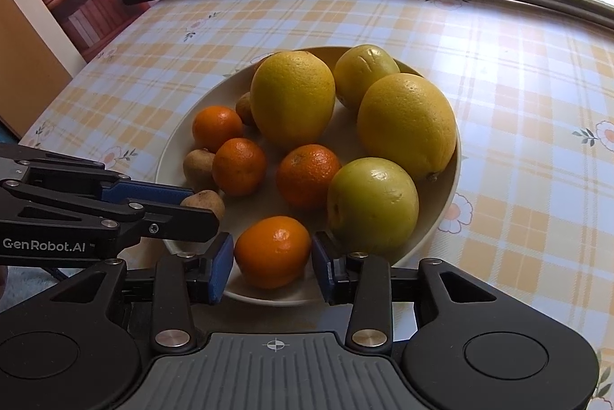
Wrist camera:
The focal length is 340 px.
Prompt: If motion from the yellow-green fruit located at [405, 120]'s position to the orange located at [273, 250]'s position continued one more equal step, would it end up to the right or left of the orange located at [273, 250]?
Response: Left

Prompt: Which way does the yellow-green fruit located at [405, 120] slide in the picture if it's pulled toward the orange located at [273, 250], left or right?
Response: Left

